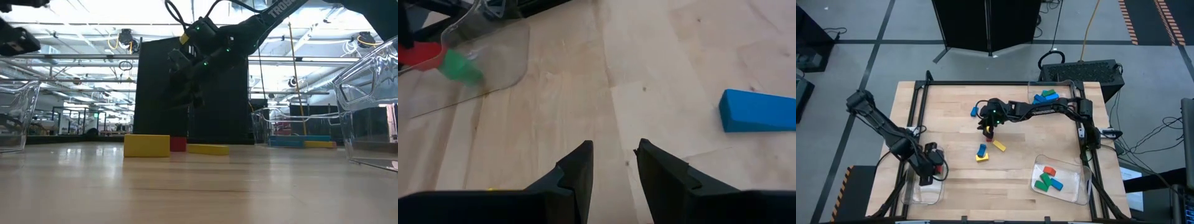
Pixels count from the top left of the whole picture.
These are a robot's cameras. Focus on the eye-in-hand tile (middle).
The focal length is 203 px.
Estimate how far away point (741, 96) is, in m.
0.167
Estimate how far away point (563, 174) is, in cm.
6.7
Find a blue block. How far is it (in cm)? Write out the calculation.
Location: (758, 112)
Endpoints: (756, 92), (756, 131)
Span in the image = 131 - 92 = 39 px
Real span ~ 3.2 cm
Distance from the camera = focal length * real span / span in the image = 203 * 3.2 / 39 = 16.7 cm
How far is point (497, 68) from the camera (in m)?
0.322
